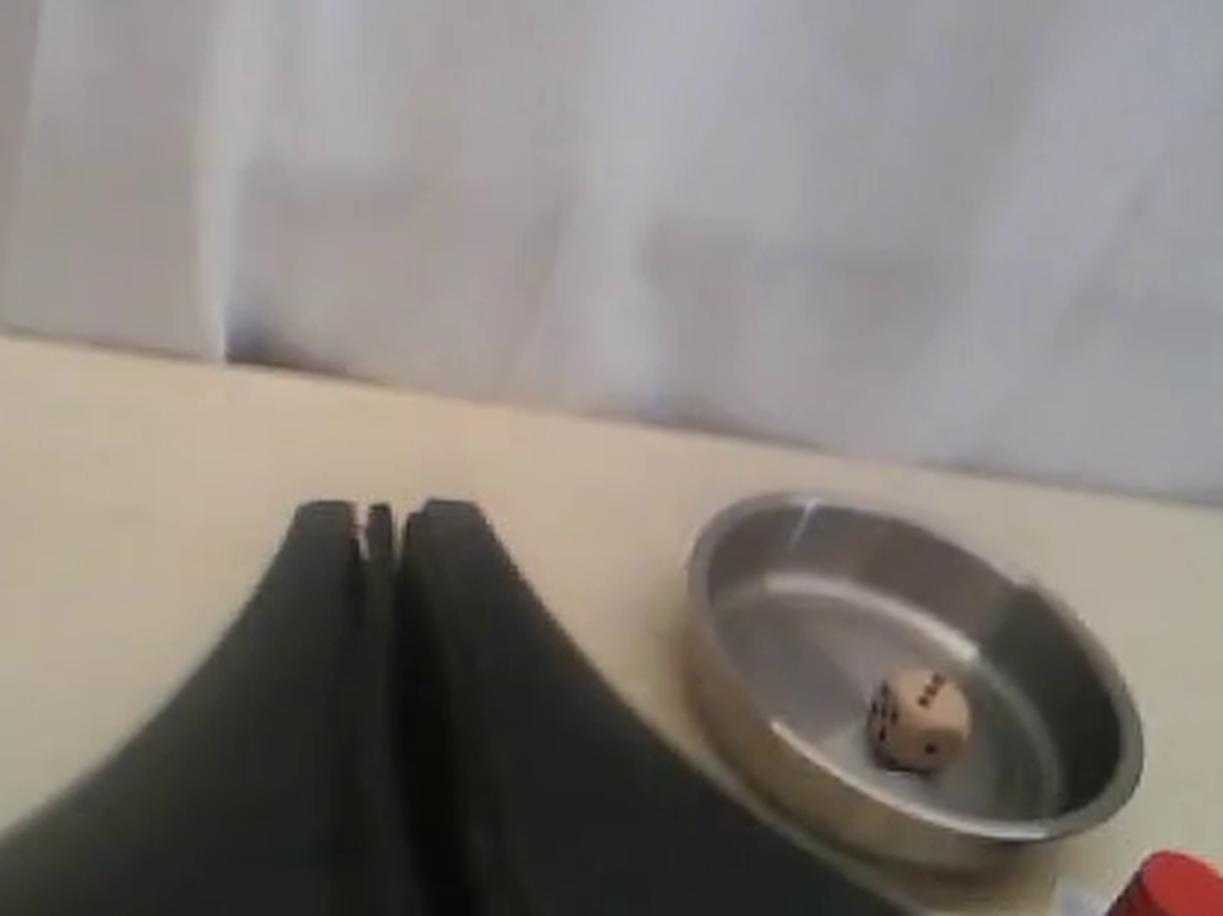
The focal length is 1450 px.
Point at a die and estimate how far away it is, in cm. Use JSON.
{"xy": [917, 723], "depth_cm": 56.3}
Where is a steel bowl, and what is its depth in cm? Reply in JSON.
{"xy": [800, 564], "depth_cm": 65.4}
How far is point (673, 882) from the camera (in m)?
0.064
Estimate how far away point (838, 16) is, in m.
0.643
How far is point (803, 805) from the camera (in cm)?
52.9
